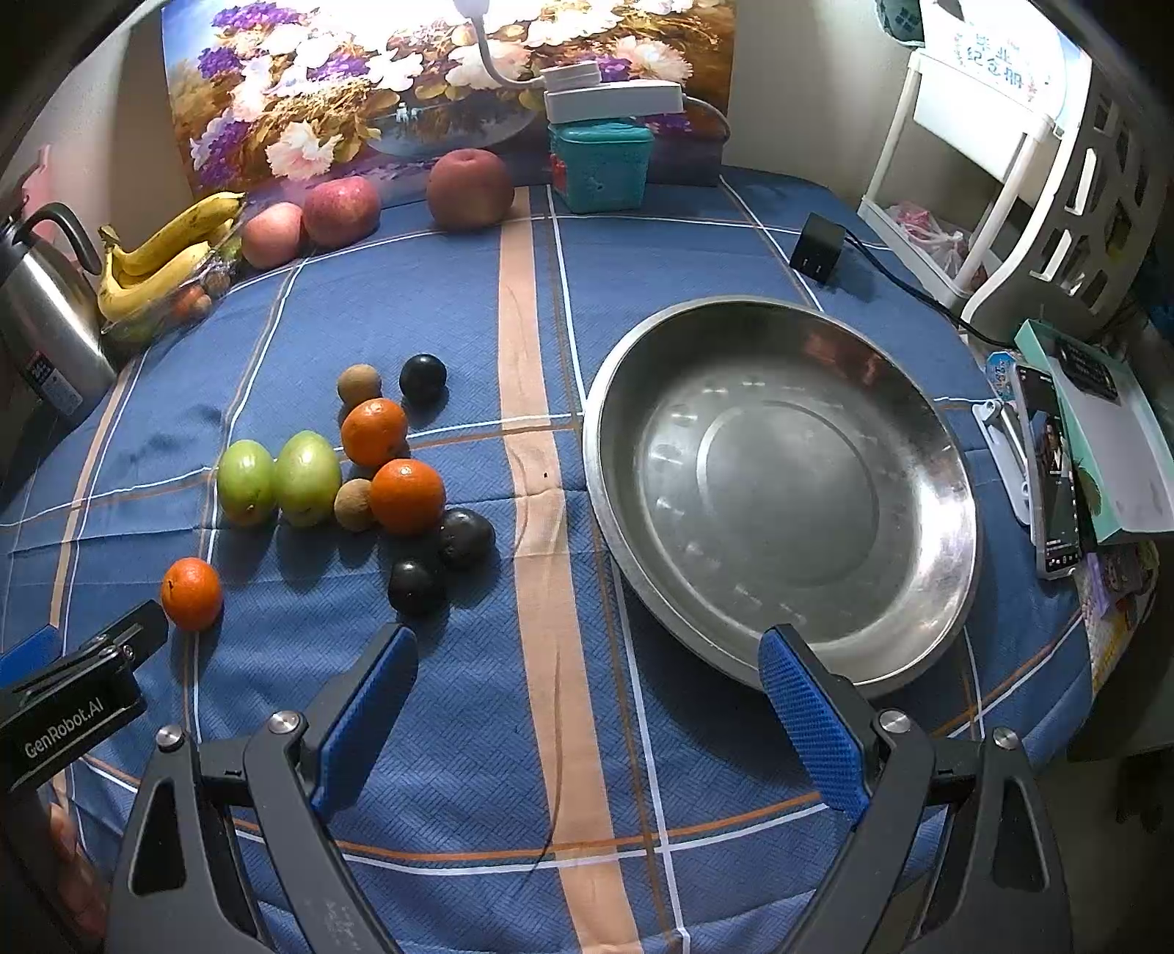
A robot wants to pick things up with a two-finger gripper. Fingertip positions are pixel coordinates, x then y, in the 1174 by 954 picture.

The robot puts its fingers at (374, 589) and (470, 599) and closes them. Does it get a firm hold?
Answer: Yes

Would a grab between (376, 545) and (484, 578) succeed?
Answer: No

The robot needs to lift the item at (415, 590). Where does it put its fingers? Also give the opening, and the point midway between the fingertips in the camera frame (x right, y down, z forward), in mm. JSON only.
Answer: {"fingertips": [[377, 584], [468, 597]], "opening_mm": 45, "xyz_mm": [-74, 39, 191]}

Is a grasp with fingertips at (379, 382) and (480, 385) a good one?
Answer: No

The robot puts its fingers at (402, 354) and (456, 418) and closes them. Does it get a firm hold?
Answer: Yes

